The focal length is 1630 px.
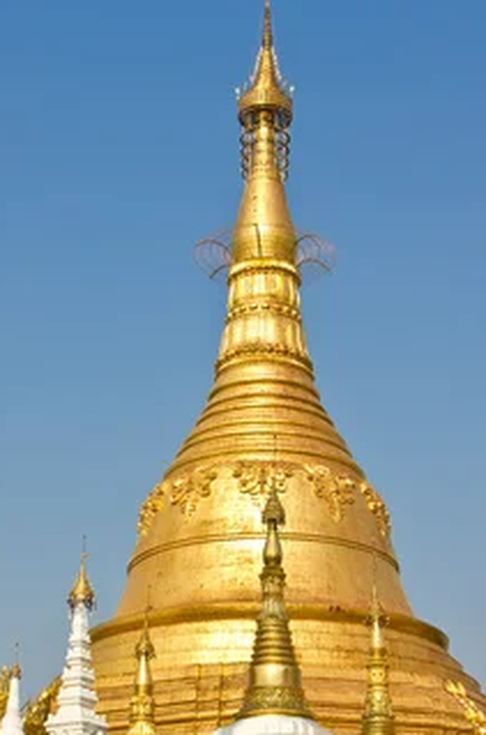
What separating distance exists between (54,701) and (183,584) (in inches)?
310

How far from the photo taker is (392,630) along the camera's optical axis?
36.5 metres

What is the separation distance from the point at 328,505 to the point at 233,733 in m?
14.8

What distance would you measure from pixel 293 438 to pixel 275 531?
1330cm

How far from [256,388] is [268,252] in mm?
4491

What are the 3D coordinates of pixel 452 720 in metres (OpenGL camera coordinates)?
(4.50, -7.56, -34.60)

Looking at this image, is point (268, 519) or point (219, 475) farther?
point (219, 475)

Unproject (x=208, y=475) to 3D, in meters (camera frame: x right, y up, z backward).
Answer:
(-0.80, -2.52, -37.88)

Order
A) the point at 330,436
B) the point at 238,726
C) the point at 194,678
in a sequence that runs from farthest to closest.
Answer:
1. the point at 330,436
2. the point at 194,678
3. the point at 238,726

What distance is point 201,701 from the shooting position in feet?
108

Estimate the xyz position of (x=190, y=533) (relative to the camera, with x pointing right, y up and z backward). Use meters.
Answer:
(-1.22, -3.81, -37.39)

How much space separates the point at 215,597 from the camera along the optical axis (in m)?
35.7

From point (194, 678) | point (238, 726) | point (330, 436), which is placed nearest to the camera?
point (238, 726)

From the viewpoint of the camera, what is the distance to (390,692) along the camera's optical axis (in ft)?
110

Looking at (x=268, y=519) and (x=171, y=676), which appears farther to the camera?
(x=171, y=676)

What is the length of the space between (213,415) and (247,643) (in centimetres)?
773

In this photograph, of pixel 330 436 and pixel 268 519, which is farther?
pixel 330 436

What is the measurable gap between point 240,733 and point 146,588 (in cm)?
1471

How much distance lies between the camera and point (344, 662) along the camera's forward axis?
34.4 meters

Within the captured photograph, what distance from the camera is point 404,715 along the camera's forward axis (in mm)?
33791

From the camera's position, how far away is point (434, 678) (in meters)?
36.2

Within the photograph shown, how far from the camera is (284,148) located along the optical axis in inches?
1793

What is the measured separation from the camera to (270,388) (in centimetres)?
4015
